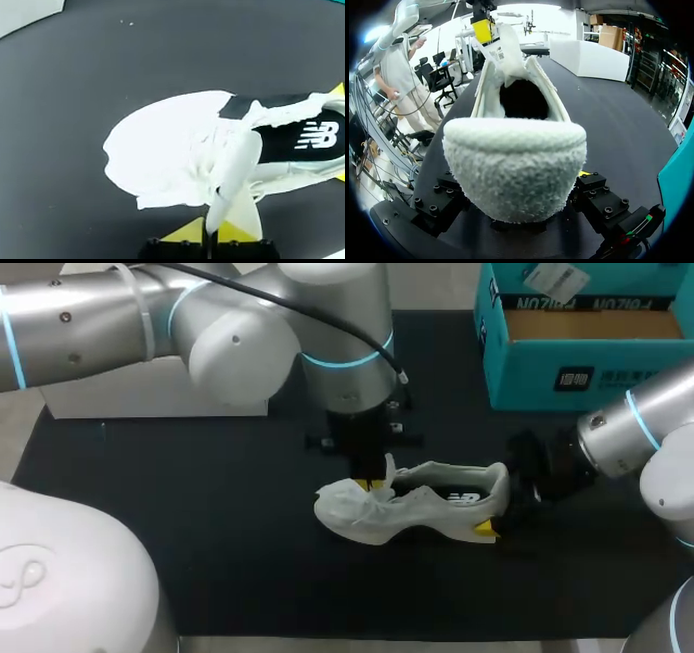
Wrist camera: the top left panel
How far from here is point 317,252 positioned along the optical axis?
21.8cm

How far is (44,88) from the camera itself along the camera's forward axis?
25.9cm

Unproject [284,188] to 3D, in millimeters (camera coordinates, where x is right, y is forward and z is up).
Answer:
(114, 198, -60)

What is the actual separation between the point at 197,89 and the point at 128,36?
0.113 metres

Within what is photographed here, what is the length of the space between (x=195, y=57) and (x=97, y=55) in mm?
124

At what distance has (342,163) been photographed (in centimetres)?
17.3

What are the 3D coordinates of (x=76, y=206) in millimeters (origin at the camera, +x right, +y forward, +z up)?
(-123, 242, -92)

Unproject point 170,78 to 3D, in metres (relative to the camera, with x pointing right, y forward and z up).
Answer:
(-0.004, 0.250, 0.059)

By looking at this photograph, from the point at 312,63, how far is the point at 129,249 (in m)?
0.339

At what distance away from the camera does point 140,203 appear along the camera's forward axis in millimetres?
231

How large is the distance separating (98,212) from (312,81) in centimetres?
31.8

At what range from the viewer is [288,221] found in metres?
0.226

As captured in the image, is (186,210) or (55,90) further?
(55,90)

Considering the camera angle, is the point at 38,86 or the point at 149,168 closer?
the point at 149,168

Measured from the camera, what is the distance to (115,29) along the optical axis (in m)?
0.260

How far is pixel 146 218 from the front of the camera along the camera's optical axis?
0.236m

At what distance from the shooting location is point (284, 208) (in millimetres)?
228

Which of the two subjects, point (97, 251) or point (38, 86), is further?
point (38, 86)

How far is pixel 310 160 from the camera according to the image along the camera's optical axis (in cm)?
19.6

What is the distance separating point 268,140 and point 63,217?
0.264 m

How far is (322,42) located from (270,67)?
107mm
